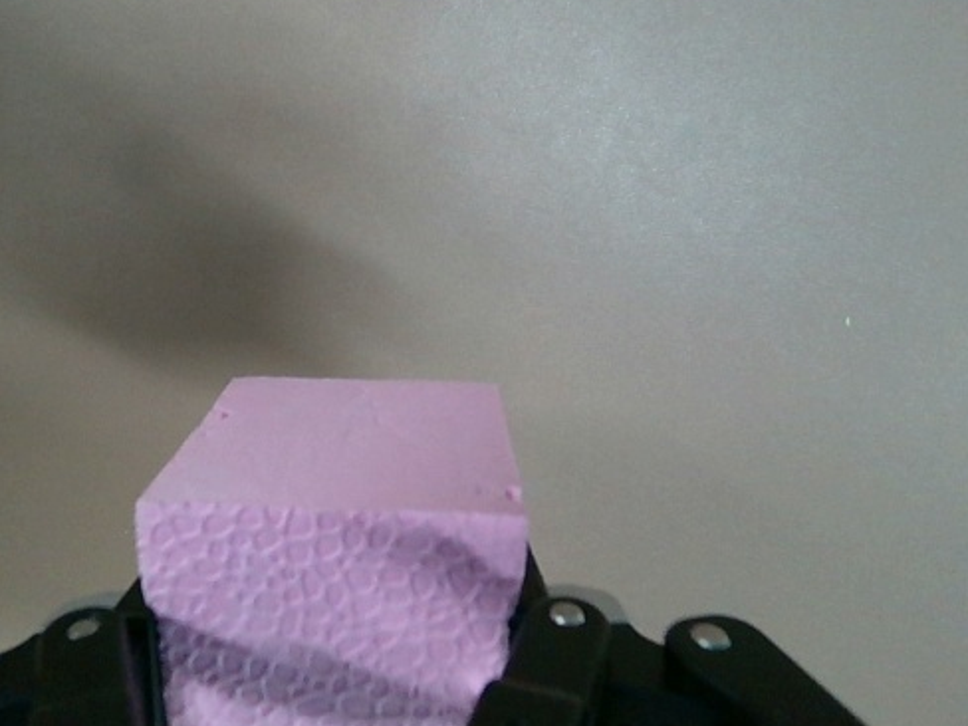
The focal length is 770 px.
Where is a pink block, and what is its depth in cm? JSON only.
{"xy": [332, 534], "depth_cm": 11.5}
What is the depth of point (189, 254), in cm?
30.9
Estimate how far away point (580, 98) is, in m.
0.29
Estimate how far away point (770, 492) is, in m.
0.33
